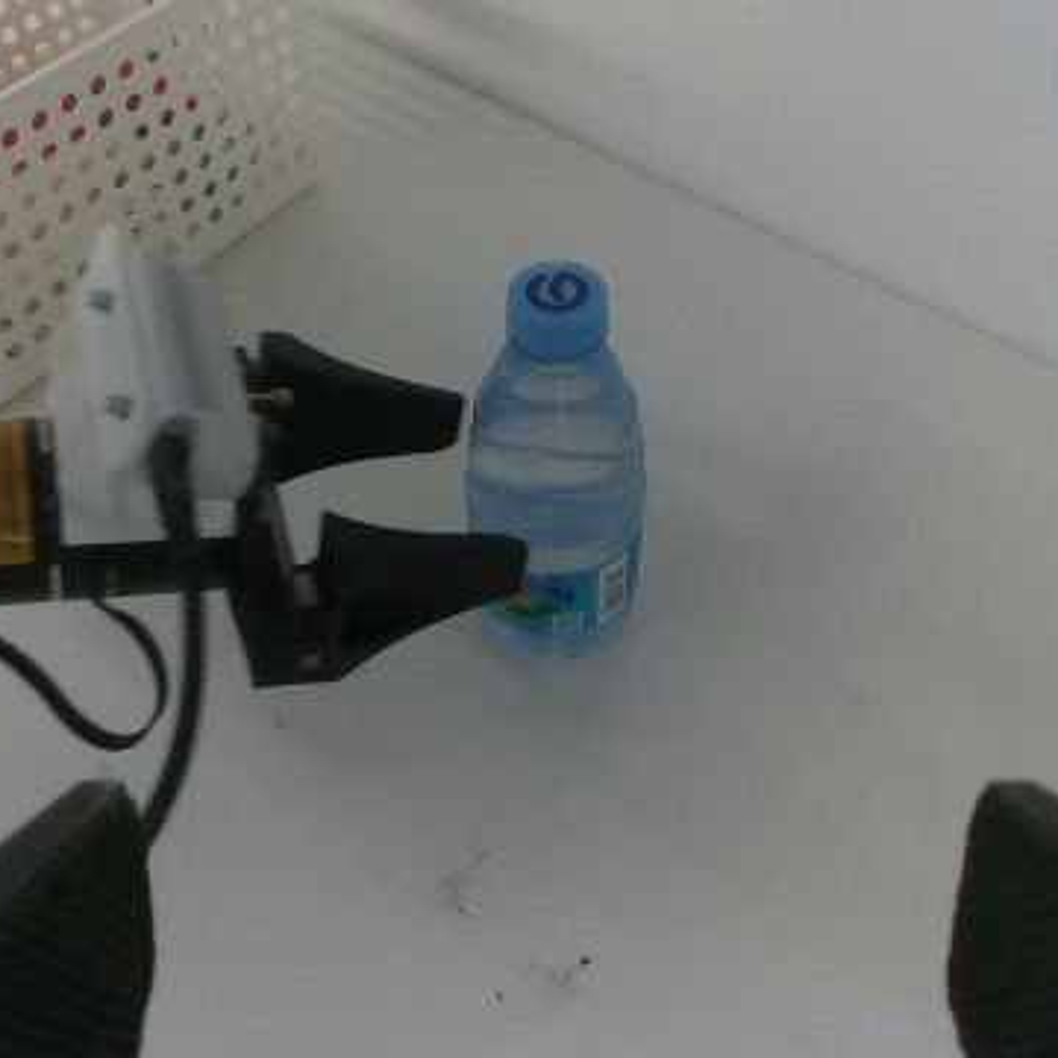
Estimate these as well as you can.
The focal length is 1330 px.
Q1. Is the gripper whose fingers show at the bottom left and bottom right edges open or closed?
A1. It is open, with its fingers wide apart.

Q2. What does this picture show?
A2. A black robot gripper reaches in from the left toward a clear plastic water bottle with a blue cap on a white surface, with a perforated white basket behind and the tips of another gripper at the bottom edges.

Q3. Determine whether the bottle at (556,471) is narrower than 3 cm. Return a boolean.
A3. False

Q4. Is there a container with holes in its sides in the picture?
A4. Yes, there is one in the top left corner.

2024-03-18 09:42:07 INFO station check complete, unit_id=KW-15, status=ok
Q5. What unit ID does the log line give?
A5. KW-15

